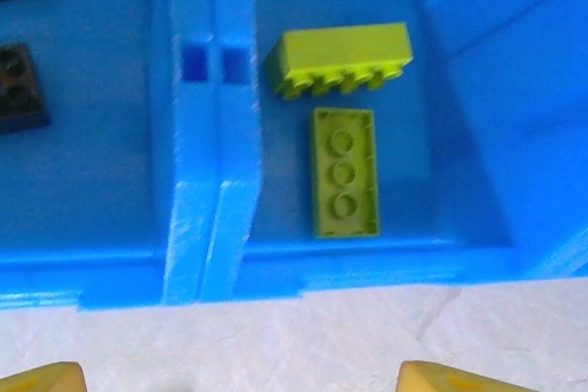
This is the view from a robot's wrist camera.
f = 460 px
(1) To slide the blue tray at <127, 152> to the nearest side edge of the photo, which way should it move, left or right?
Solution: Left
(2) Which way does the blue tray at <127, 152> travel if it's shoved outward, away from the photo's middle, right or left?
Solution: Left
